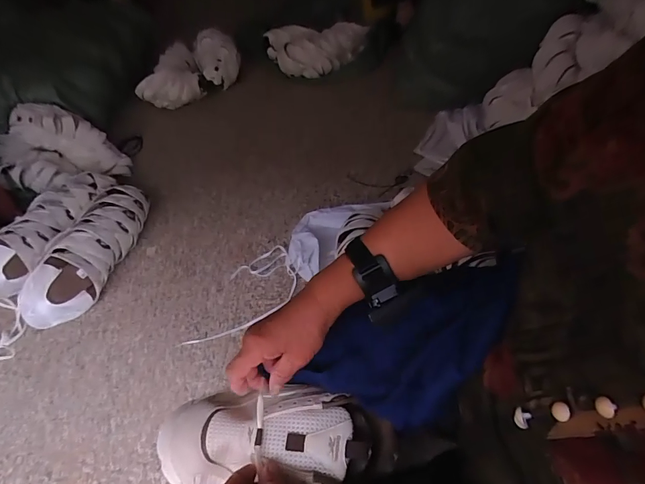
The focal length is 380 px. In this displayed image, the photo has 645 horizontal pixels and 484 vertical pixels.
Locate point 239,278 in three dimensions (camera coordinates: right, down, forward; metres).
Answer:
(-0.226, 0.100, 1.035)

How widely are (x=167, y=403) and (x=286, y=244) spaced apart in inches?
19.24

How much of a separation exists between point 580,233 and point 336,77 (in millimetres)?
1258

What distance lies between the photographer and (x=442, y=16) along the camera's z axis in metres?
0.936

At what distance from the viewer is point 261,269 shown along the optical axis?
3.404 feet

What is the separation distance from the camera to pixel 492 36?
868 mm

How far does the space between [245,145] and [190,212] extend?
51.1cm

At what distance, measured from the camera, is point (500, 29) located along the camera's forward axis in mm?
839

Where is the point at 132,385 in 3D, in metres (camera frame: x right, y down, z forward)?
(-0.454, 0.342, 0.906)

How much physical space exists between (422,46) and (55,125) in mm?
1221

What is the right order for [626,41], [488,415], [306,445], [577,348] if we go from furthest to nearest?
[626,41]
[306,445]
[488,415]
[577,348]

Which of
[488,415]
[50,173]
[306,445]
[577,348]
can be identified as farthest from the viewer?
[50,173]

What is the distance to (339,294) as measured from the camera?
382 mm

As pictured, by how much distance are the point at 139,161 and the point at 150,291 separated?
0.664m

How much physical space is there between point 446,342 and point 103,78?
1725 mm

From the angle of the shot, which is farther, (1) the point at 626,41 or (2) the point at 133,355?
(2) the point at 133,355

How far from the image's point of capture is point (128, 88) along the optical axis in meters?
1.572

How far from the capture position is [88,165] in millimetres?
1372

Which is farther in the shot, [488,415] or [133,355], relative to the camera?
[133,355]

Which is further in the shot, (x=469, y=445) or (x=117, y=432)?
(x=117, y=432)

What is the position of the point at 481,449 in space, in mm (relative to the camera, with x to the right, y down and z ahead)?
(138, 180, 330)

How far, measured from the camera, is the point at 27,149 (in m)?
1.311

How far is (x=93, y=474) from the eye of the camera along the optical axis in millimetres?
801
